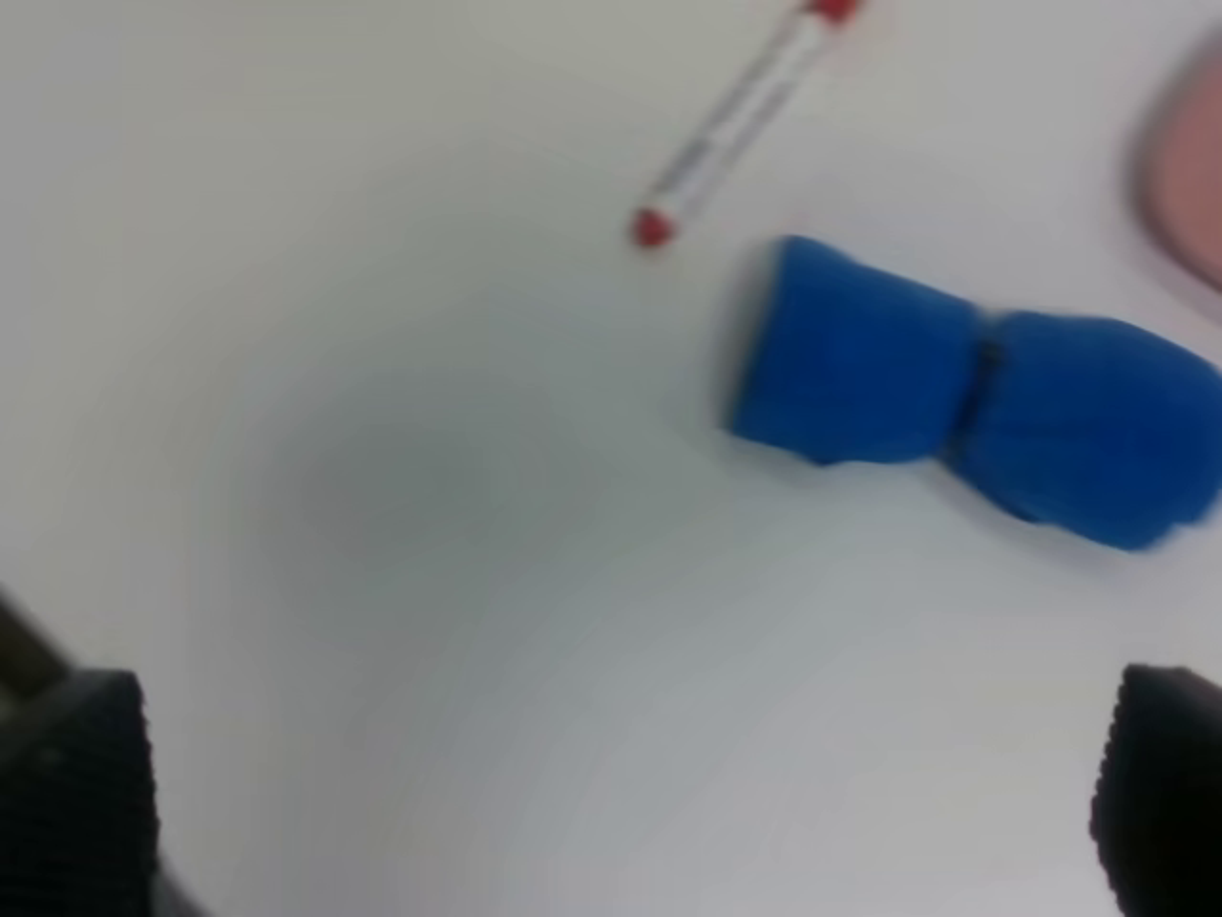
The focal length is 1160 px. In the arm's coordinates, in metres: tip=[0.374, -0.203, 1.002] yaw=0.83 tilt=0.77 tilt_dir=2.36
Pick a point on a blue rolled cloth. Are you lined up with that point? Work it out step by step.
Blue rolled cloth: pixel (965, 392)
Spot straight below the gripper: (564, 861)
Gap right in the picture: about 0.124 m
Gap up in the picture: about 0.137 m
Picture right, in the arm's axes = (cos(yaw), sin(yaw)) = (cos(0.83), sin(0.83)) = (0.675, 0.738)
Picture up, in the arm's axes = (-sin(yaw), cos(yaw)) = (-0.738, 0.675)
Move = gap right * picture right + gap up * picture up = 0.124 * (0.675, 0.738) + 0.137 * (-0.738, 0.675) = (-0.017, 0.184) m
Target = tip + move = (0.374, -0.203) + (-0.017, 0.184) = (0.357, -0.019) m
Length of the move = sqrt((-0.017)^2 + 0.184^2) = 0.185 m
Lined up (within 0.02 m)? 0.185 >= 0.02, so no
